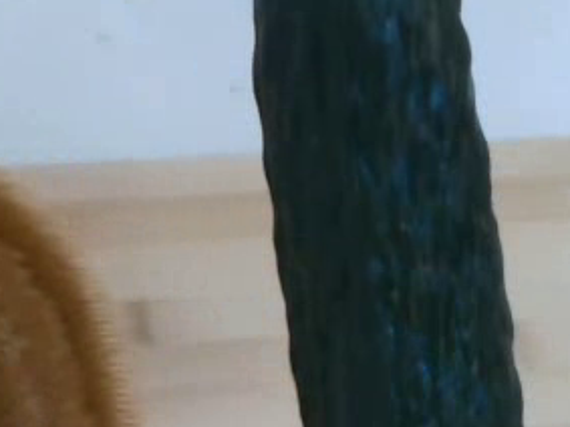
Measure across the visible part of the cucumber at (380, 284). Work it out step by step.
Actual span ≈ 2.8 cm
Edge pixels: (285, 298), (502, 267)
Span in pixels = √((502 − 285)² + (298 − 267)²) = 219 px
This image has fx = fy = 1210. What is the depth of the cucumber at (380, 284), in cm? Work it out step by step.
Distance from the camera = focal length × actual span / span in pixels = 1210 × 2.8 / 219 = 15.5 cm
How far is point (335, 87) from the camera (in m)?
0.153
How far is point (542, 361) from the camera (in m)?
0.485
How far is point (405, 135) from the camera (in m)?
0.151
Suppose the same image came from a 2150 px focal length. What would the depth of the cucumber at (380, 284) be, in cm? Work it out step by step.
Distance from the camera = focal length × actual span / span in pixels = 2150 × 2.8 / 219 = 27.5 cm
